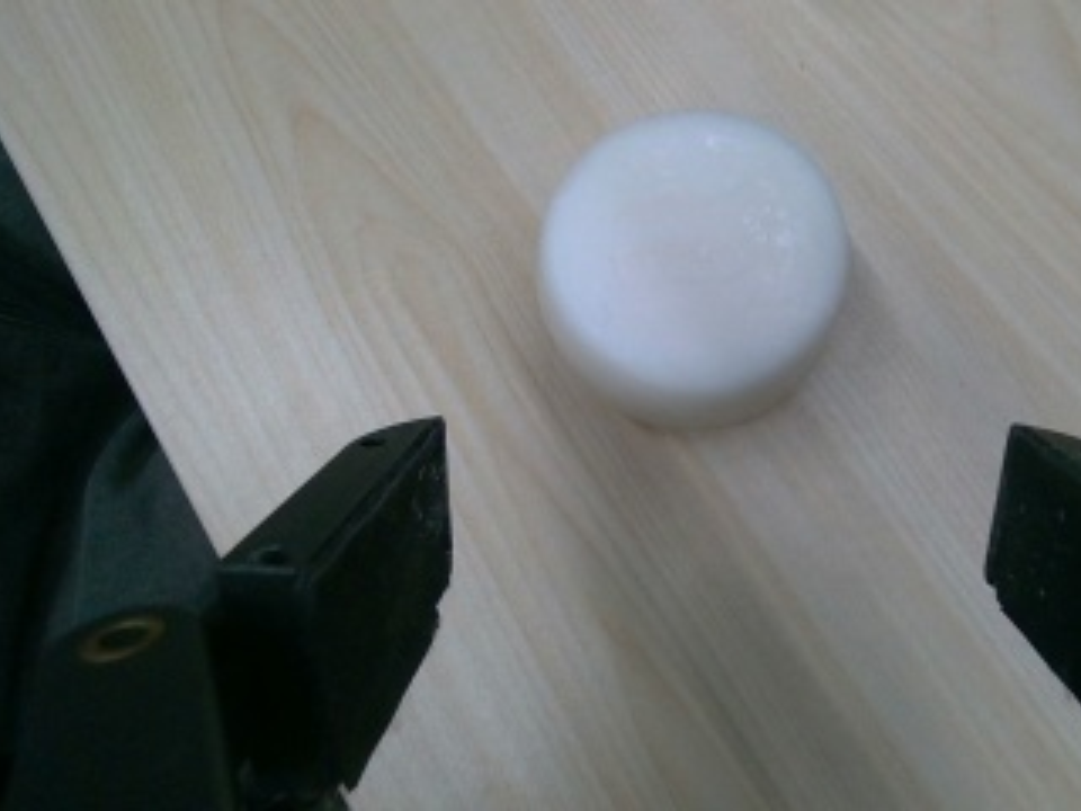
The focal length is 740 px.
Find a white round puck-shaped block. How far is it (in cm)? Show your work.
Position in the image: (694, 261)
Opposite edges: (584, 375), (801, 157)
Apparent span = √((801 - 584)² + (375 - 157)²) = 308 px
Physical span ≈ 6.3 cm
Distance = focal length × physical span / apparent span = 740 × 6.3 / 308 = 15.1 cm
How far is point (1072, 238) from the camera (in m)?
0.19
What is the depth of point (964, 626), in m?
0.17
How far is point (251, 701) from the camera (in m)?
0.07
